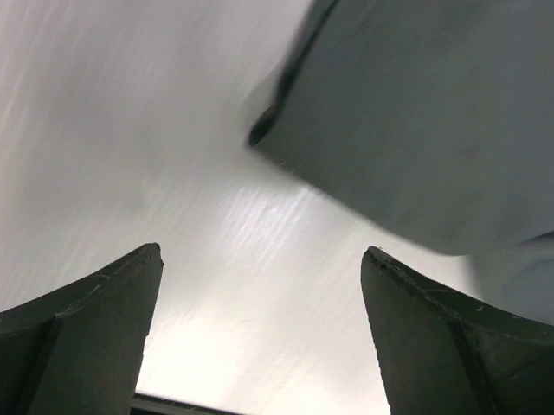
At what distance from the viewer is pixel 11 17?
0.123 metres

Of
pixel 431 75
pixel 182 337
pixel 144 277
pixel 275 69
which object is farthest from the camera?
pixel 182 337

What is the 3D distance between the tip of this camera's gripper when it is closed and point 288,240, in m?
0.046

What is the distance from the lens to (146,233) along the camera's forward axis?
0.557 ft

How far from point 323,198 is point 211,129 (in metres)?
0.065

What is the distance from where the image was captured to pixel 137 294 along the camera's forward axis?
121mm

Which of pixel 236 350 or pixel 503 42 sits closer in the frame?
pixel 503 42

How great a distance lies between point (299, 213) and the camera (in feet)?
0.616

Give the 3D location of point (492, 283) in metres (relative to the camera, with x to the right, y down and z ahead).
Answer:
(0.140, 0.049, 0.248)

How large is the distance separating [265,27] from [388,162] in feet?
0.287

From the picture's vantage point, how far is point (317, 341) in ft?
0.757

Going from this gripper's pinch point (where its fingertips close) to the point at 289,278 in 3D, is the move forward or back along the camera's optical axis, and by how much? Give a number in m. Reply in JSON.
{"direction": "forward", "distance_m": 0.054}

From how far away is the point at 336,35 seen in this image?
0.509 feet

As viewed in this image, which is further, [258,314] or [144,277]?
[258,314]

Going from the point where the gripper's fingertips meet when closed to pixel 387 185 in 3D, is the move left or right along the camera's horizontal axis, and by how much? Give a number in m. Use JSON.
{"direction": "right", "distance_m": 0.064}

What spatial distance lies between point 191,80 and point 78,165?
58 mm

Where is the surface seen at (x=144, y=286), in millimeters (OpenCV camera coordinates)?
(-47, 28, 128)

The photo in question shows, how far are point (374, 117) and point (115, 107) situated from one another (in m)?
0.113

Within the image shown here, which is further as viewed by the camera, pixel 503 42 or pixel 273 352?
pixel 273 352

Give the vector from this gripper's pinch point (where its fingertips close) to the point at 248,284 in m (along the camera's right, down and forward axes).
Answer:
(-0.007, 0.022, 0.049)

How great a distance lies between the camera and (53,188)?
0.150m

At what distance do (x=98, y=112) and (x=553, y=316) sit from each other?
327 mm

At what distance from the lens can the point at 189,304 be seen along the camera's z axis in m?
0.194

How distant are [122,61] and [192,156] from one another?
46 millimetres

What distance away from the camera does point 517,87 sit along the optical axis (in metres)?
0.190

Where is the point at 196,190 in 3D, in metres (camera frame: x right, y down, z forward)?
(-0.037, -0.008, 0.168)

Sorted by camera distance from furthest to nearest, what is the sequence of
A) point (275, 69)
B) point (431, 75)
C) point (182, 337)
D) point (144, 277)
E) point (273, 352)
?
point (273, 352)
point (182, 337)
point (431, 75)
point (275, 69)
point (144, 277)
